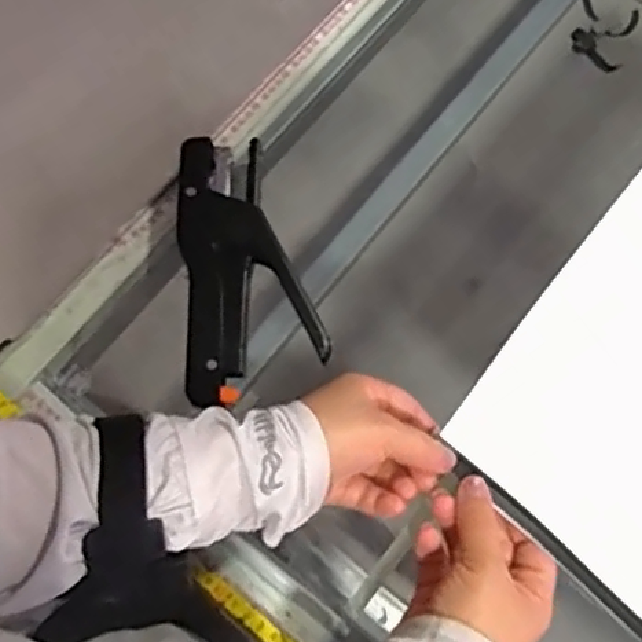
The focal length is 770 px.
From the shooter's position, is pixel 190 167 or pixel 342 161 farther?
pixel 342 161

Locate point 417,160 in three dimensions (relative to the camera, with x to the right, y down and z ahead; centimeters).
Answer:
(13.6, -22.7, 106.9)

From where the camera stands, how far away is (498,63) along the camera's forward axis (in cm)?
107.4

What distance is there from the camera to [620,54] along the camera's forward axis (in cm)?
123.5

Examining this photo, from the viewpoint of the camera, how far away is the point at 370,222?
104.5 cm

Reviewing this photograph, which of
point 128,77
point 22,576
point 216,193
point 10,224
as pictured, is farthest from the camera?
point 128,77

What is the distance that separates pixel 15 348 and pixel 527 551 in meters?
0.34

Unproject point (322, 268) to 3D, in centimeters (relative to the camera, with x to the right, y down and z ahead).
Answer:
(0.3, -7.1, 104.5)

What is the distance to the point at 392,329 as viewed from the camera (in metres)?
1.27

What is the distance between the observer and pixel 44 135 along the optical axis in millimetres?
1504

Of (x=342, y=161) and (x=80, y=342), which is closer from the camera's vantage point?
(x=80, y=342)

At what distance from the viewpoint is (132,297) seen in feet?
1.76

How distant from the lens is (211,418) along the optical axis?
402 mm

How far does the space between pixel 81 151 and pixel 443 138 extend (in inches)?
30.00

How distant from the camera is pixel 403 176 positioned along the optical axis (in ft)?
3.50

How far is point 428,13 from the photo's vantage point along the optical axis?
54.29 inches

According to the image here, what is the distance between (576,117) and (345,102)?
419mm

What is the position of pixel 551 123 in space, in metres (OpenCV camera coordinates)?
(0.411, -0.353, 1.326)

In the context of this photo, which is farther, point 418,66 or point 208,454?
point 418,66

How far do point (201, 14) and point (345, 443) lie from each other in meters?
1.30

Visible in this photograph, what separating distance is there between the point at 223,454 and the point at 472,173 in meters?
1.09

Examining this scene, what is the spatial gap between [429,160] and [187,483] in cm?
79.5

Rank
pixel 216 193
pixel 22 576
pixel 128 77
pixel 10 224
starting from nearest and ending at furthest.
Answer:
pixel 22 576 < pixel 216 193 < pixel 10 224 < pixel 128 77
